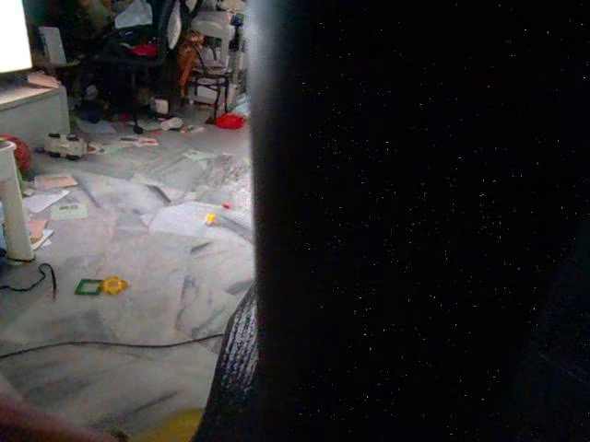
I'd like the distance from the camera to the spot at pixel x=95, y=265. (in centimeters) 125.2 centimeters.
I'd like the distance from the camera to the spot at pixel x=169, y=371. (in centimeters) 95.7 centimeters.
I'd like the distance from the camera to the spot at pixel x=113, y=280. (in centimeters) 120.7 centimeters.
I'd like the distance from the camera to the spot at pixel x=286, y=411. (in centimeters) 6.4 centimeters.
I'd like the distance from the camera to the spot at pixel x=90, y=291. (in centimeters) 114.6 centimeters.
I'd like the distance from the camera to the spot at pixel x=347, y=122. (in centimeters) 5.3 centimeters.
